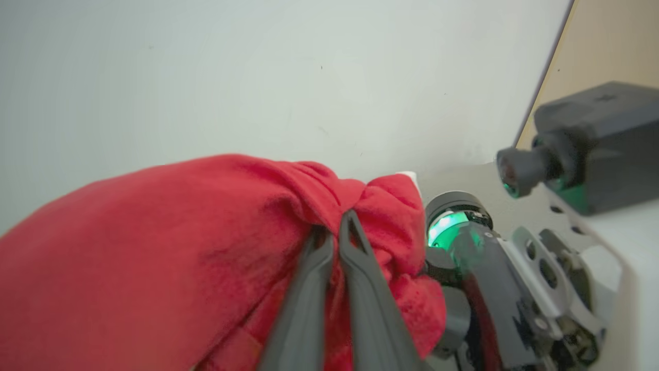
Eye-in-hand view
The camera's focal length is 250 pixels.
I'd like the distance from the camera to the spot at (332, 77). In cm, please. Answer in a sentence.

The distance between the lens and the spot at (332, 77) is 66.9 cm.

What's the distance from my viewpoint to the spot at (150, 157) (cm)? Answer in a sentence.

From the lens, the spot at (150, 157) is about 50.5 cm away.

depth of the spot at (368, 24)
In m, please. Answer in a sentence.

The range from the camera to the spot at (368, 24) is 0.663 m.

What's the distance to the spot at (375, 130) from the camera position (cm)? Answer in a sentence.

From where the picture was taken, the spot at (375, 130) is about 84.5 cm away.

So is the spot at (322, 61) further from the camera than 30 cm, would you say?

Yes.

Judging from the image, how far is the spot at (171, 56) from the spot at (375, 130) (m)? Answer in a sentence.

The spot at (375, 130) lies at a distance from the spot at (171, 56) of about 0.592 m.

